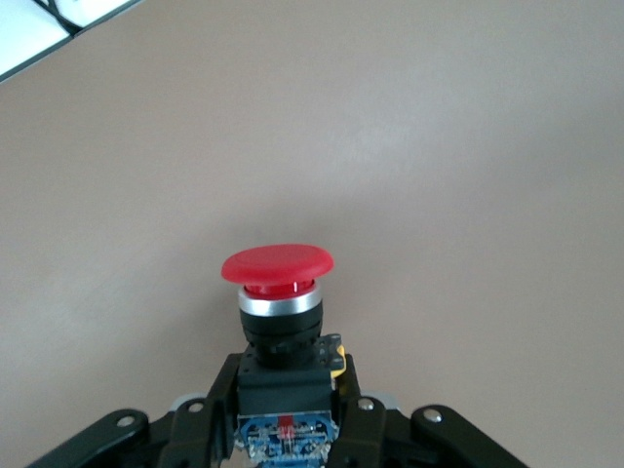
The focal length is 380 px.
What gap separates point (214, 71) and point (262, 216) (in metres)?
0.155

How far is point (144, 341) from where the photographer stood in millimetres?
426

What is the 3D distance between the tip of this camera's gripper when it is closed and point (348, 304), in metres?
0.253

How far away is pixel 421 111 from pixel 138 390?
1.443 feet

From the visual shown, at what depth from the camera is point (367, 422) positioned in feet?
0.350

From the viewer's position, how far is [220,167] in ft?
1.294

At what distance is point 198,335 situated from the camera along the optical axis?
42.3 cm

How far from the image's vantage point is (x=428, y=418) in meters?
0.106

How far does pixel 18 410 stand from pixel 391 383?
43.9cm

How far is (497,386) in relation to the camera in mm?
421

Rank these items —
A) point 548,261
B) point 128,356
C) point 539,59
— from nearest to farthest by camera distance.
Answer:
1. point 539,59
2. point 548,261
3. point 128,356

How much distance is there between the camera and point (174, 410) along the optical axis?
0.124 meters

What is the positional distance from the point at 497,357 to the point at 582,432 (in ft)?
0.445

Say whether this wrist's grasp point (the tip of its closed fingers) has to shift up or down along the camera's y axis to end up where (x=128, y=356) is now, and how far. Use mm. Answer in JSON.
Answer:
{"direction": "down", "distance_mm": 79}

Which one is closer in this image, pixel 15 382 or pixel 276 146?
pixel 276 146

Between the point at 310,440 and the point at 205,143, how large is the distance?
1.077ft

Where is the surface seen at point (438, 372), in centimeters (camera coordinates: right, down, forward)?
(13.9, 15.4, 42.1)

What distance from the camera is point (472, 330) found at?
0.413 m

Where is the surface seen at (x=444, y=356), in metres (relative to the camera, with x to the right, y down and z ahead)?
(0.144, 0.134, 0.418)

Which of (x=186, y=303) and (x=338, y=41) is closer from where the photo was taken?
(x=338, y=41)

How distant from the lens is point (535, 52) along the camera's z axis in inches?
14.50

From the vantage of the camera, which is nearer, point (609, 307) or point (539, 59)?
point (539, 59)

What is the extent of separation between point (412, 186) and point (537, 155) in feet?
0.428

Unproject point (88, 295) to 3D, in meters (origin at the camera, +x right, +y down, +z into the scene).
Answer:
(-0.253, 0.068, 0.419)

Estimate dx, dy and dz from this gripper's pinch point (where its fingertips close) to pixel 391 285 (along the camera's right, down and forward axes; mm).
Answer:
(94, -6, 244)

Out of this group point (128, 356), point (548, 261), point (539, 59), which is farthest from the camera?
point (128, 356)

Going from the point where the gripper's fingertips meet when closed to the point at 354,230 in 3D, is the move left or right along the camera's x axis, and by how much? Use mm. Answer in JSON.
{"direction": "right", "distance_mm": 53}
